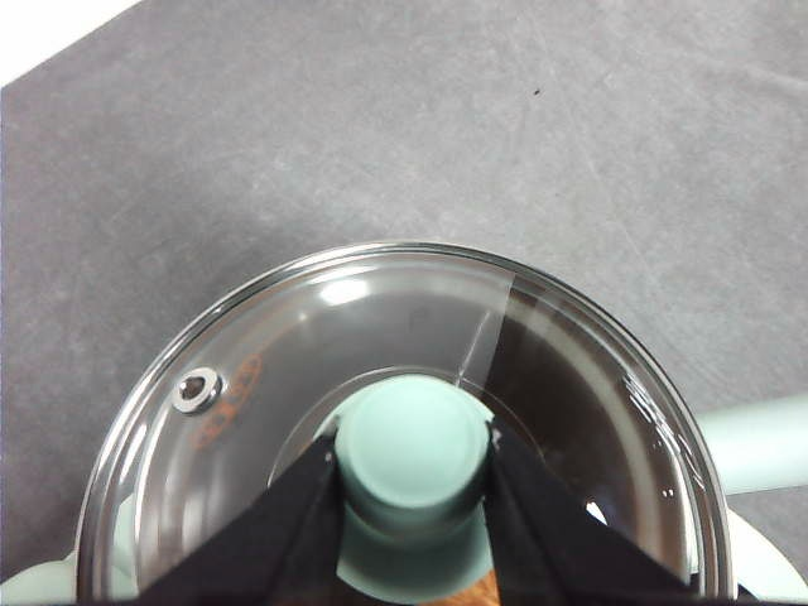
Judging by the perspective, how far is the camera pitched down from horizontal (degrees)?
65

